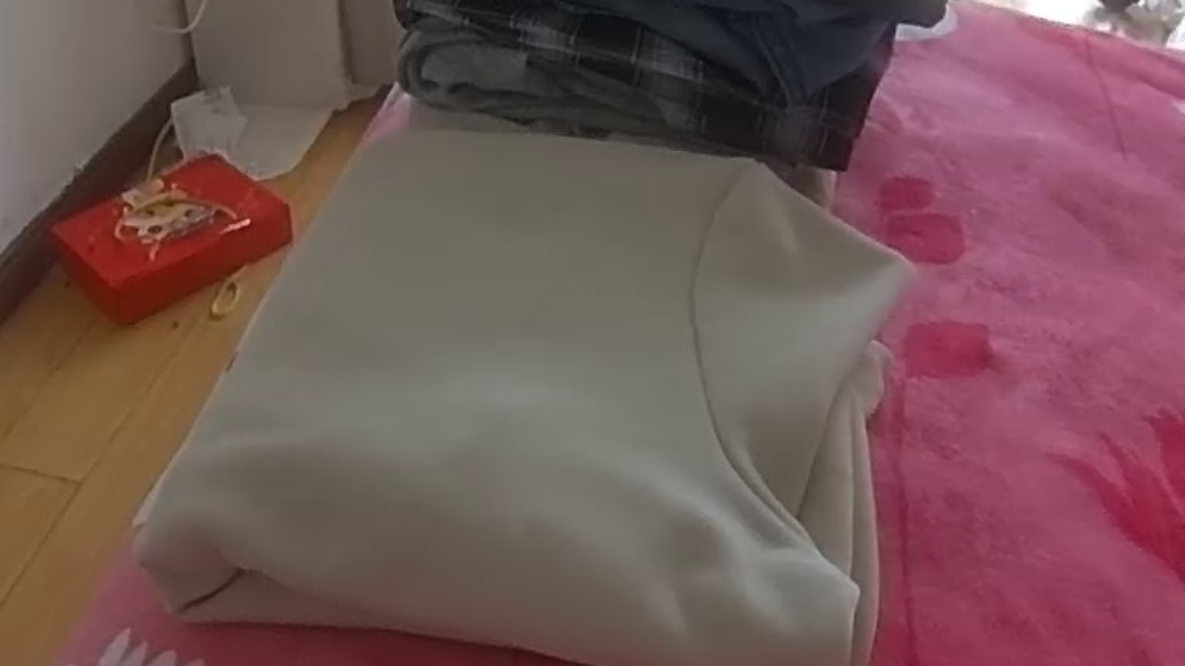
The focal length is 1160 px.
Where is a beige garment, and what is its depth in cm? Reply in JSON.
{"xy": [553, 392], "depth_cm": 37.1}
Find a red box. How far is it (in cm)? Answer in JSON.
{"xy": [189, 224], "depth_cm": 129.8}
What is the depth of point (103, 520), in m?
1.067
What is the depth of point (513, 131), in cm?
54.0
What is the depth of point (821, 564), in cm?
32.4
